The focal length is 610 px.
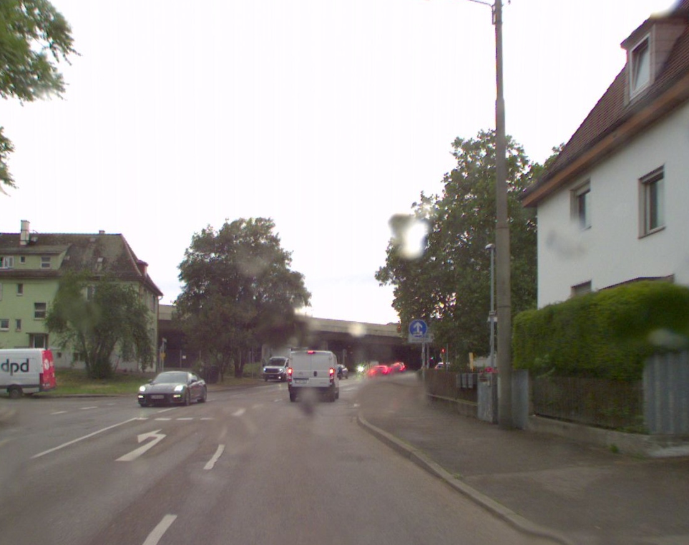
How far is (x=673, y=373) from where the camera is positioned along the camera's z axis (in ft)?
30.3

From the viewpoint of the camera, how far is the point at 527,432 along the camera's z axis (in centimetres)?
1230

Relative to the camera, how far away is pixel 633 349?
928 centimetres

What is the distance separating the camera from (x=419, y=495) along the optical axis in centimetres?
717

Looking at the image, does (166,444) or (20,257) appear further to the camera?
(20,257)

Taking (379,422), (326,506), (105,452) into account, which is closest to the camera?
(326,506)

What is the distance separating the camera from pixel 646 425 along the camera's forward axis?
9.12m

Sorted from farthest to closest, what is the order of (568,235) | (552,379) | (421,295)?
(421,295)
(568,235)
(552,379)

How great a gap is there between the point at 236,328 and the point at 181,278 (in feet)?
22.5

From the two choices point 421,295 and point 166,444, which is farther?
point 421,295

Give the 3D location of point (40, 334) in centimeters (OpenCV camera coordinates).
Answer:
(-2442, 469, 4533)

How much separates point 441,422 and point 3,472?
995cm

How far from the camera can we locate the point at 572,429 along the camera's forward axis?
1098cm

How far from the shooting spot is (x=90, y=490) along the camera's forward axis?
7.17m

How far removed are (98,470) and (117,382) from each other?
33.4 metres

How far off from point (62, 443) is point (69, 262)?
4016cm

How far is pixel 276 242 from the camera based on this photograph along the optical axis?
175 feet

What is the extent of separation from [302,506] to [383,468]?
9.33 feet

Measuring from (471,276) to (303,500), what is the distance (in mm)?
33387

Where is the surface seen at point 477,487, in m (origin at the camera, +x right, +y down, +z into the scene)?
(1.56, 2.57, 7.27)

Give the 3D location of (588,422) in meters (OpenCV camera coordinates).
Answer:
(4.07, 2.56, 10.69)

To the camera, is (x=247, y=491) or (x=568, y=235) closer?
(x=247, y=491)

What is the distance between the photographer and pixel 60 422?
16457 mm
